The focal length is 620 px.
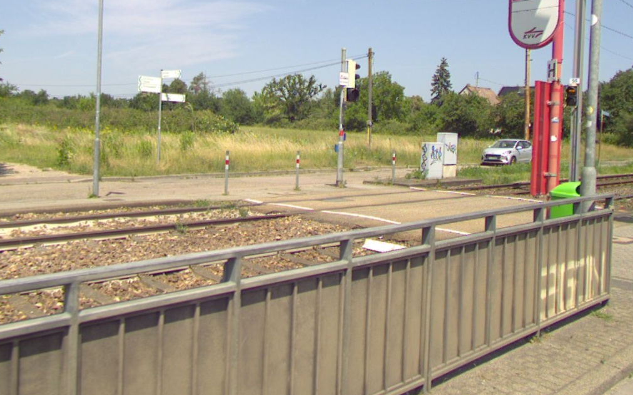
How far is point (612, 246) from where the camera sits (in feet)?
30.4

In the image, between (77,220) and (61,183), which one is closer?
(77,220)

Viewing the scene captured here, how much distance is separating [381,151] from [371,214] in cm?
1924

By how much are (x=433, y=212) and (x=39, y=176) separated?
1219 centimetres

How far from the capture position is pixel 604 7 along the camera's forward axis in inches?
212

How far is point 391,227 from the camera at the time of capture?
10342 mm

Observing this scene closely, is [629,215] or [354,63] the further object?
[354,63]

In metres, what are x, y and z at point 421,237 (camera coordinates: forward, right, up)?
(9.54, 1.51, -0.55)

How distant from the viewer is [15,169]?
760 inches

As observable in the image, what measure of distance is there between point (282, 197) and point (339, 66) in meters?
4.35

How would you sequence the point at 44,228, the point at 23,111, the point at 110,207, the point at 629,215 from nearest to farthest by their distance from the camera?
the point at 44,228
the point at 110,207
the point at 629,215
the point at 23,111

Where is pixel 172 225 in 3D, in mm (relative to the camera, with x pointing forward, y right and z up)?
(9529, -2244, -426)

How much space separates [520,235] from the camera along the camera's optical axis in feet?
33.4

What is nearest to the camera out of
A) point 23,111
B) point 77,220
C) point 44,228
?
point 44,228

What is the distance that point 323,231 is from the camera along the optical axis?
10.0m

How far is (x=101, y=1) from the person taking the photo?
1168 centimetres

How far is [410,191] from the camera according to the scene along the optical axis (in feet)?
54.9

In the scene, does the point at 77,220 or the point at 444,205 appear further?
the point at 444,205

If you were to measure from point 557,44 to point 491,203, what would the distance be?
8.48m

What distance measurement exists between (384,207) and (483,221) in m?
2.11

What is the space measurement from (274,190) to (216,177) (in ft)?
21.0

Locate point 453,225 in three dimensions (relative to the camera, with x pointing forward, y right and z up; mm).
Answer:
(10674, 2203, -426)

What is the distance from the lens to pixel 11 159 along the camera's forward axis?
2132 cm
